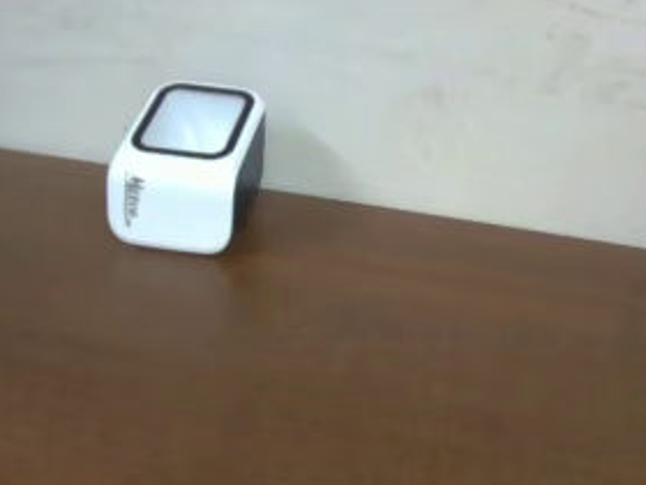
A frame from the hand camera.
Operator: How far from the camera would you say the scanner at (188,169) is? Use centimetres.
Robot: approx. 53 centimetres
Operator: Which one is less deep in the scene, the white wall at (584,45) or the spot at pixel (432,352)?
Robot: the spot at pixel (432,352)
Operator: Estimate the distance from the camera to the spot at pixel (541,190). Use centimetres.
Robot: approx. 60 centimetres
Operator: How far from the camera would you say the spot at pixel (594,153) is? Use centimetres.
Robot: approx. 57 centimetres
Operator: Is the spot at pixel (40,389) nearer the camera than the spot at pixel (594,91) is?
Robot: yes
Operator: Tell me how far into the scene the spot at pixel (536,118) sits, measured from the camera. Use centimetres.
Robot: approx. 58 centimetres
Operator: Find the depth of the spot at pixel (162,148). Use centimetres.
Robot: approx. 55 centimetres
Operator: Checking: how far is the white wall at (584,45) from the spot at pixel (536,118)? Use centimetres.
Robot: approx. 6 centimetres
